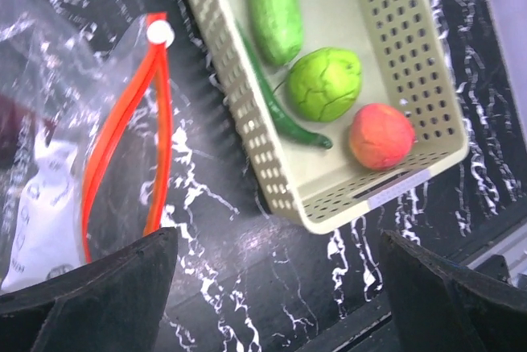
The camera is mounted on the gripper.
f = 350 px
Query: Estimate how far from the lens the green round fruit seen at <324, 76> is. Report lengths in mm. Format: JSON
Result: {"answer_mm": 307}
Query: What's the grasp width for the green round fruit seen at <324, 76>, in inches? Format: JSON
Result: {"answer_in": 2.8}
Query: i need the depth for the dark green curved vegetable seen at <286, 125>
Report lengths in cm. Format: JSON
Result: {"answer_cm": 33.3}
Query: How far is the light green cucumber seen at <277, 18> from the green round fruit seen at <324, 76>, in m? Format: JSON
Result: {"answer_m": 0.067}
